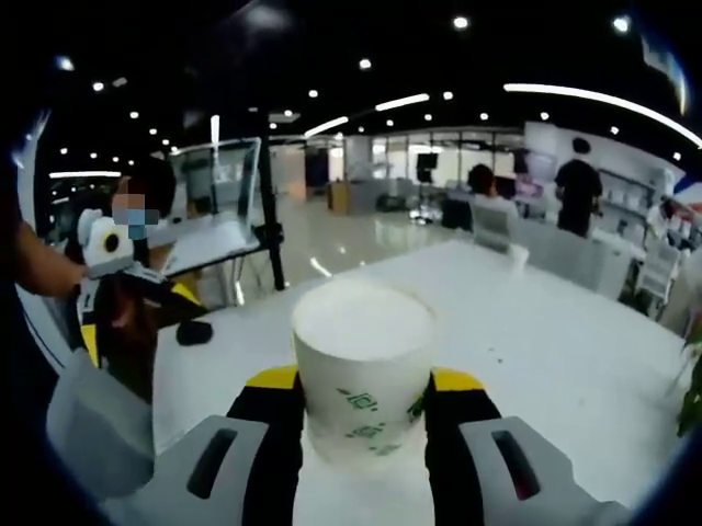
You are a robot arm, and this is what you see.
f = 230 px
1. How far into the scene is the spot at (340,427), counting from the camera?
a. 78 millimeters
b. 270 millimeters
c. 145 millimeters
a
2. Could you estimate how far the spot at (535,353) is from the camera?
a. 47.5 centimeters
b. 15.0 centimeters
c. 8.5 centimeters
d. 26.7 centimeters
d
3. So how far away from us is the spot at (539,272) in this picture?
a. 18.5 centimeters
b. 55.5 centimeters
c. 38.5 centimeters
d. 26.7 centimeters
b
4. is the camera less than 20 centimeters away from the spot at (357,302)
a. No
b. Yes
b
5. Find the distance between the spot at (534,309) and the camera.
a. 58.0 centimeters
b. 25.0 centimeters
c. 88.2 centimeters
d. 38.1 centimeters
d
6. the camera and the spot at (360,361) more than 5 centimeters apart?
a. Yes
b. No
a
